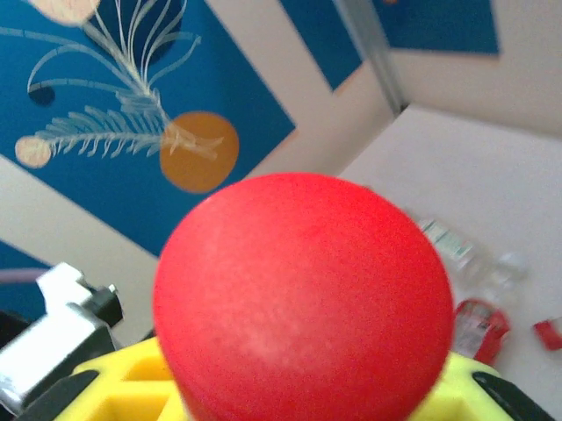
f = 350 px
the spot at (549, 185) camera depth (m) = 0.500
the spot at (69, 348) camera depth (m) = 0.146
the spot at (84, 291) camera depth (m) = 0.171
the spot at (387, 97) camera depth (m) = 0.811
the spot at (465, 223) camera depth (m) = 0.537
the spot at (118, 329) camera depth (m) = 0.757
